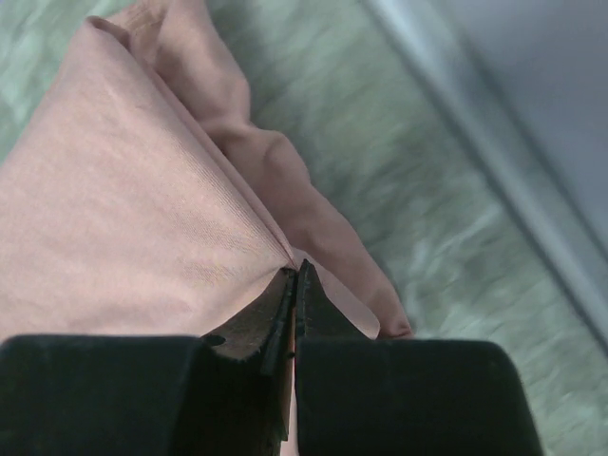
From the viewpoint of this photo, pixel <313, 188> is 16.8 cm away.
Of the pink cloth at <142, 218> and pixel <33, 324>, the more distant from the viewpoint is pixel <33, 324>.
In camera coordinates, pixel <587, 255> has a depth of 17.3 cm.
As far as I can tell, pixel <181, 217> is 14.7 cm from the camera.
Between pixel <63, 169> and pixel <86, 50>, the object deeper in the scene is pixel <63, 169>.
Measured from the camera, pixel <283, 256> is 14.2 cm away.
